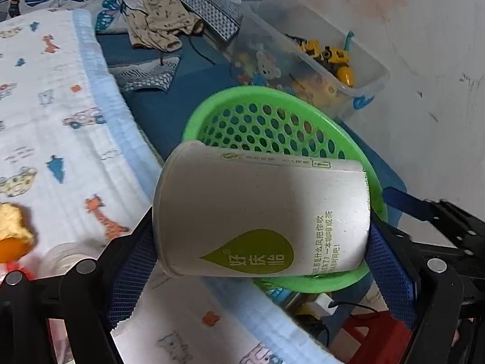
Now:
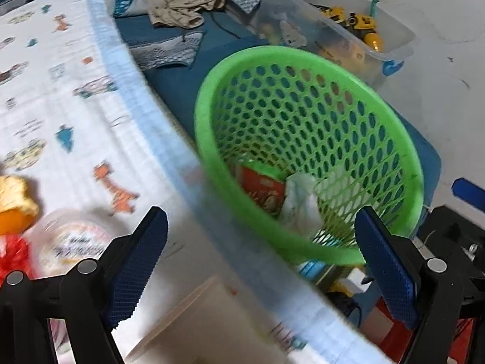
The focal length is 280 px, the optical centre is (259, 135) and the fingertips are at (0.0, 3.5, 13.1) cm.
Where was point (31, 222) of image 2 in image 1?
[27, 250]
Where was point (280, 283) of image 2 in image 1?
[257, 308]
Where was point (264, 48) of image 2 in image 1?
[246, 88]
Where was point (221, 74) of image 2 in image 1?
[205, 113]
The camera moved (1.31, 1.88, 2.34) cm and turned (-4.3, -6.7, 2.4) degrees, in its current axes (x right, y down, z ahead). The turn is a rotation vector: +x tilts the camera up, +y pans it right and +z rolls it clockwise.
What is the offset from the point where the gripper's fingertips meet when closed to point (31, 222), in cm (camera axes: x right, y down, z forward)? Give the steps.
Match in image 1: (27, 250)
Lens distortion: too large to triangulate
Depth by eye ~ 15.2 cm
Right of the camera ~ -17.3 cm
Down from the camera ~ 6.5 cm
From the fingertips = (right, down, depth) - fingertips = (-17.3, 6.5, 15.2) - (0.0, 3.5, 13.1) = (-17.3, 3.0, 2.1) cm
Would closing now pinch that exact spot? no
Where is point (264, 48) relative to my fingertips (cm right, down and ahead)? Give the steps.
Match in image 1: (246, 88)
Lens distortion: too large to triangulate
Depth by eye ~ 33.0 cm
Right of the camera ~ 0.7 cm
Down from the camera ~ -10.6 cm
From the fingertips = (right, down, depth) - fingertips = (0.7, -10.6, 33.0) - (0.0, 3.5, 13.1) = (0.7, -14.1, 19.9) cm
Would closing now pinch that exact spot? no
